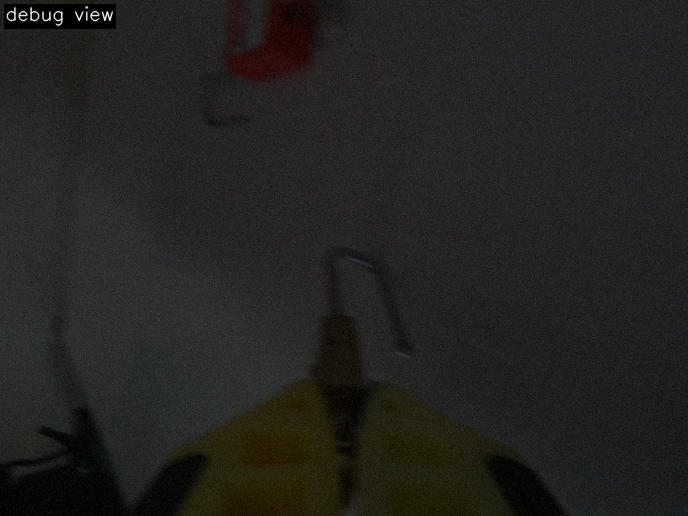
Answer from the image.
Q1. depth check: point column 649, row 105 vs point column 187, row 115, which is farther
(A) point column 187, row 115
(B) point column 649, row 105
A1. A

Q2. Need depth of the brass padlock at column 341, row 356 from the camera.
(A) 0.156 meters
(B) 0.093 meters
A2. B

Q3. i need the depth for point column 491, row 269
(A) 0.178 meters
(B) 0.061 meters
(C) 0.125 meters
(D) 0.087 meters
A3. C

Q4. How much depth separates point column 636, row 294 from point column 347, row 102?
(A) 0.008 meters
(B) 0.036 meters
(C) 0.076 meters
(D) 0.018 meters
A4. C

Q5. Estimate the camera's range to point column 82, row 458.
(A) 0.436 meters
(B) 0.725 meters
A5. A

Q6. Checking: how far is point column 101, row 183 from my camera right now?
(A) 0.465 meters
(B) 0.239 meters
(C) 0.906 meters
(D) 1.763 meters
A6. A

